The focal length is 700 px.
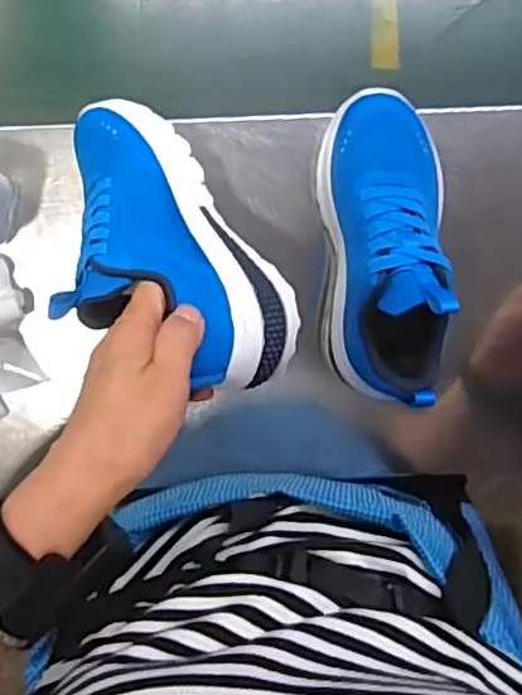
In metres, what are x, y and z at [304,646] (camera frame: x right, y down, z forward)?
(0.016, 0.117, 0.299)

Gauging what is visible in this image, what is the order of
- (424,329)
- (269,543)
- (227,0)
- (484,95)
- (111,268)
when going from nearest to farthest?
(111,268)
(269,543)
(424,329)
(227,0)
(484,95)

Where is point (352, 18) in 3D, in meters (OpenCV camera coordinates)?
(0.069, -0.247, 0.508)

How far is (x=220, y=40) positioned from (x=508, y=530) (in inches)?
43.22

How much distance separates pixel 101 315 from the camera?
1.211ft

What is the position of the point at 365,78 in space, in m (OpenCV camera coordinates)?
(0.079, -0.204, 0.520)

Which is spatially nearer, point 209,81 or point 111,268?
point 111,268

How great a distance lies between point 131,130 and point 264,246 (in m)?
0.144

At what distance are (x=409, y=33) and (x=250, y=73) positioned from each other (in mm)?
126

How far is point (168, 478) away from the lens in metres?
0.533

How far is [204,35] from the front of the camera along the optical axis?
502 millimetres

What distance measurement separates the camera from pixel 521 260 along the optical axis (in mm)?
579

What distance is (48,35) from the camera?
1.611 ft

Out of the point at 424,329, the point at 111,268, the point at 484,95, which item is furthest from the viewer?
the point at 484,95

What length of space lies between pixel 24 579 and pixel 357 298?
0.255m

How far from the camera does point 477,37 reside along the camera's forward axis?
1.745 feet

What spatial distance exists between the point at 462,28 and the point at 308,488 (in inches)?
14.23

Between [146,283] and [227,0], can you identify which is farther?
[227,0]

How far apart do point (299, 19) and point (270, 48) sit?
0.031 m

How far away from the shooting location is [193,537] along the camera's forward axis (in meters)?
0.420

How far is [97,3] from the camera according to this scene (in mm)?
492

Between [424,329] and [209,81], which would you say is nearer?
[424,329]

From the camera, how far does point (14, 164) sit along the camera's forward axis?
18.75 inches
